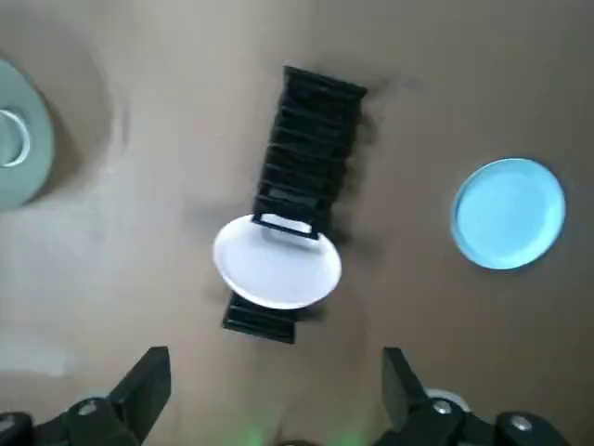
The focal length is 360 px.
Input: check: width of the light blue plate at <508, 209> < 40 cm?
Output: Yes.
